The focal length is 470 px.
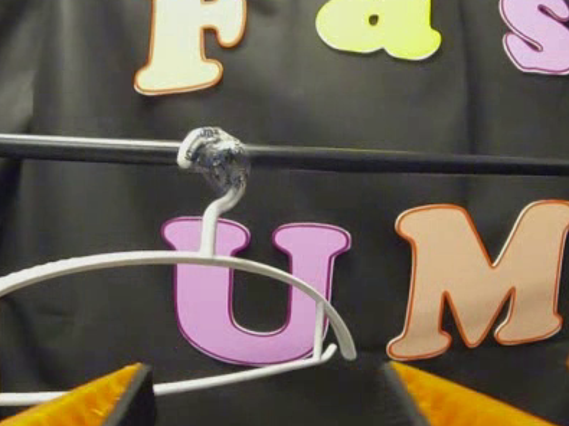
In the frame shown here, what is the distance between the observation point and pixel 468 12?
0.749 meters

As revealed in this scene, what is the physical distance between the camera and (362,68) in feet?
2.457

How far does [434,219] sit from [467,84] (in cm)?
28.4

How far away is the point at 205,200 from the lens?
2.415 feet

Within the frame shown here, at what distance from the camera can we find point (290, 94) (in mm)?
749

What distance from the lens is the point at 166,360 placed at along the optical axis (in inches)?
27.50

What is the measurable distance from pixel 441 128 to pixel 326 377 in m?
0.498

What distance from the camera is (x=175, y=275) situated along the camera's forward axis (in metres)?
0.715

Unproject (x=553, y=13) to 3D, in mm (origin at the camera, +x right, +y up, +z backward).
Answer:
(558, 438, -738)

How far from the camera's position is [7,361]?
69.9cm

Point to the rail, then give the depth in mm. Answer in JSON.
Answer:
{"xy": [278, 157], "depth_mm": 308}

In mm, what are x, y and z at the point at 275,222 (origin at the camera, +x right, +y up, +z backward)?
(-13, -17, -716)

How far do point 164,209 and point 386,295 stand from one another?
38.8 cm

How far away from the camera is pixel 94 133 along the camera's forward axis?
29.90 inches

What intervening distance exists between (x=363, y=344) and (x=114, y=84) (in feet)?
2.192
